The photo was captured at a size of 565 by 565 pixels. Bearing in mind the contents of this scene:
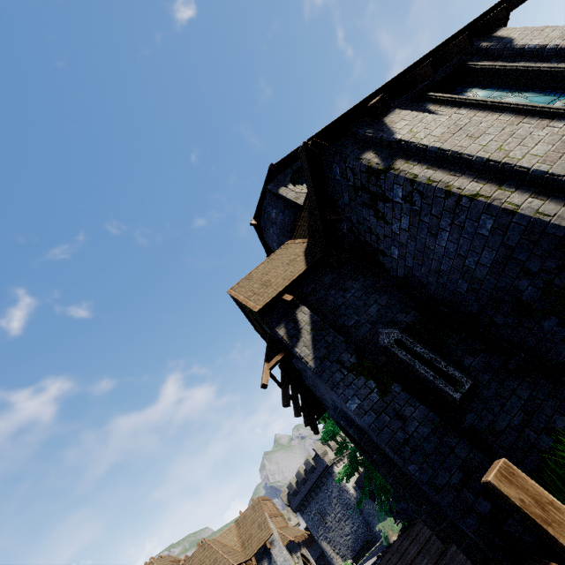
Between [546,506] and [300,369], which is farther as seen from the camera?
[300,369]

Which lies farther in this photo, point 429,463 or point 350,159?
point 350,159

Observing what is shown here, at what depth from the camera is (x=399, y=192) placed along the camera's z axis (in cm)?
505

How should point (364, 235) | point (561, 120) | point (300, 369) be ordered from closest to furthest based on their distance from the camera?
point (561, 120) < point (364, 235) < point (300, 369)

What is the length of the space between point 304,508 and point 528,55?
54.0 meters

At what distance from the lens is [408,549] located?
1121cm

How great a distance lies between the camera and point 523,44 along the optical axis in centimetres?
589

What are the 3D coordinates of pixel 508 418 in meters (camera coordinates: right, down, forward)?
(3.88, 2.33, 4.86)

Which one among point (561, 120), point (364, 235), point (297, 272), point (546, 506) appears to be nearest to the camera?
point (546, 506)

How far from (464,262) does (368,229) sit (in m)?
2.14

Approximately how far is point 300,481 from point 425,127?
5049 cm

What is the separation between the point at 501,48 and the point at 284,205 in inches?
301

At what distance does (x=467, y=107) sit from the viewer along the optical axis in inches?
215

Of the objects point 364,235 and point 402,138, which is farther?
point 364,235

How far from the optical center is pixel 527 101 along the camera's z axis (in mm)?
5332

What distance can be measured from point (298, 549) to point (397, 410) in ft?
97.5

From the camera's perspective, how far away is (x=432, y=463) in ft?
15.1

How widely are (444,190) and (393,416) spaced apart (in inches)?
156

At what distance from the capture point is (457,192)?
423cm

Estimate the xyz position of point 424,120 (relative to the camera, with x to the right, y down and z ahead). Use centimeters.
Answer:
(261, -298, 520)

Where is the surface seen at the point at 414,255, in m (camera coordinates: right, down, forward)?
(2.74, -0.56, 5.86)

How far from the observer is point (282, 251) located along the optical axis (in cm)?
1062

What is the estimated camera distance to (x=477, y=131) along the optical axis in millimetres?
4590
